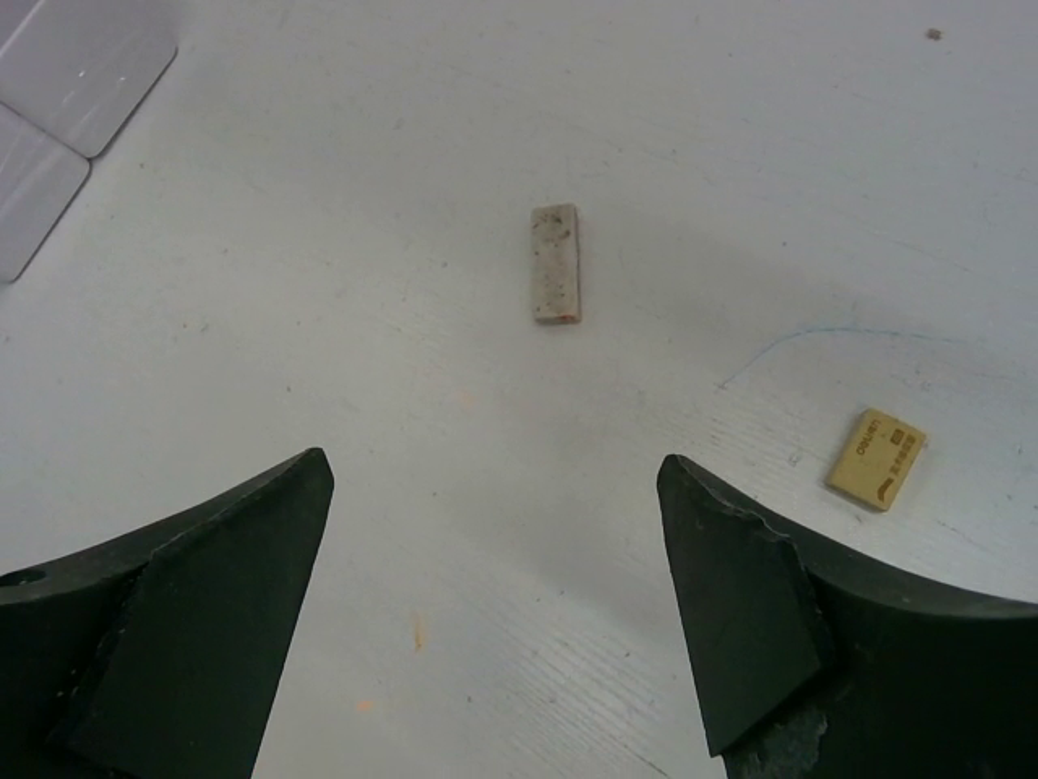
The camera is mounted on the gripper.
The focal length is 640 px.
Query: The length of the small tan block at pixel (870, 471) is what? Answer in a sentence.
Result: I'd put the small tan block at pixel (870, 471) at 0.033 metres.
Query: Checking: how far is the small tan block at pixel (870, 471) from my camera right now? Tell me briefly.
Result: 0.231 metres, roughly.
